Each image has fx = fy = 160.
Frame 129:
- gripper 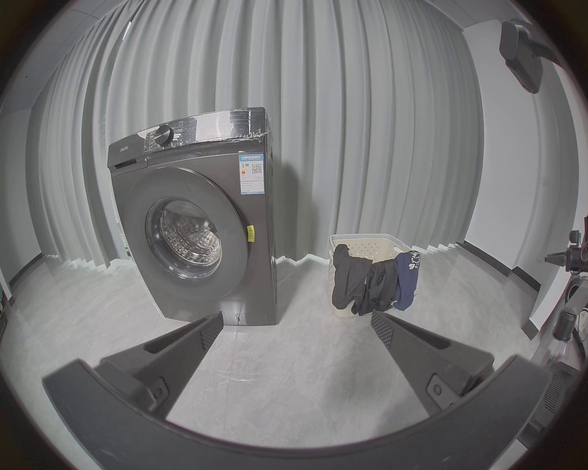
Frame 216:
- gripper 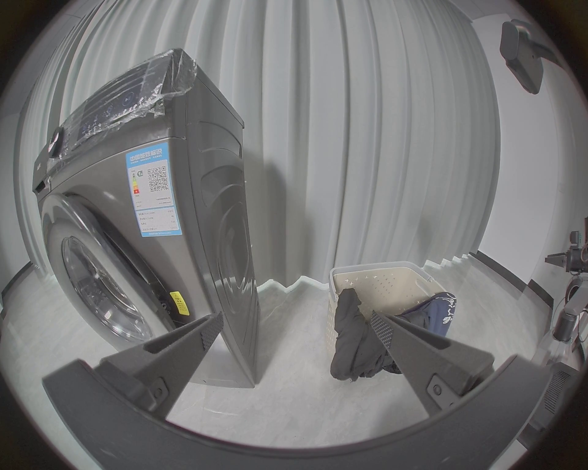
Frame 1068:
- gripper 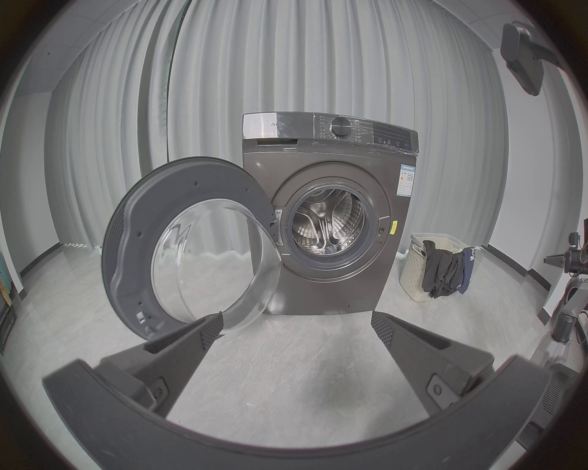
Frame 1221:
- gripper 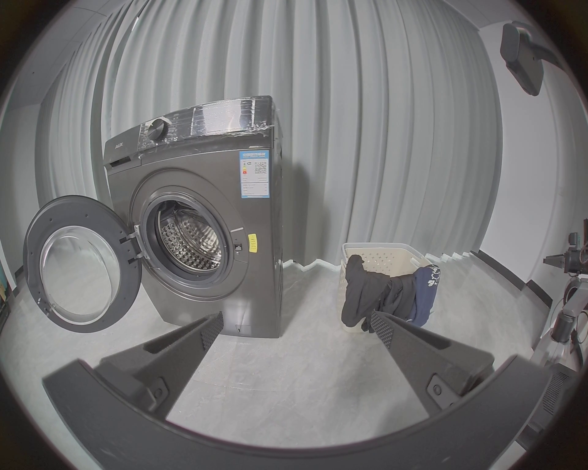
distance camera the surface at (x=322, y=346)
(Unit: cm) Approx. 58.7 cm
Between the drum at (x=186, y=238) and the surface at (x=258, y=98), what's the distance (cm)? Approx. 73.8 cm
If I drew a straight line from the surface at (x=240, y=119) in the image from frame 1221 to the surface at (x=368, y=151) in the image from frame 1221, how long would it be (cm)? Approx. 83.0 cm
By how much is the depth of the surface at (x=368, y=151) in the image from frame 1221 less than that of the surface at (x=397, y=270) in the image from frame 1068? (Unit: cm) 22.0 cm
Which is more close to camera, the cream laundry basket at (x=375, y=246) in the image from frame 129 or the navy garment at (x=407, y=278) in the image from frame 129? The navy garment
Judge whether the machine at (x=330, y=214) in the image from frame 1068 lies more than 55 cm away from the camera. Yes
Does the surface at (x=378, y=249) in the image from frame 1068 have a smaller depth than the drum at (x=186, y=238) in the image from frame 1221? Yes
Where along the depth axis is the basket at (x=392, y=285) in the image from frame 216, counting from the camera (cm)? Approx. 59.2 cm
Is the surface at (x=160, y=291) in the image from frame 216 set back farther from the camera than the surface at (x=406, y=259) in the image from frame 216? No
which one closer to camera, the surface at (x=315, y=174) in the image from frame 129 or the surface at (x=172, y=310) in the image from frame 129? The surface at (x=172, y=310) in the image from frame 129
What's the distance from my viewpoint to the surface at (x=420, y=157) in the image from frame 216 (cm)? Approx. 71.4 cm
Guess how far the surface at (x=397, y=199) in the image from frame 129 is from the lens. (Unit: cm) Approx. 108.5 cm
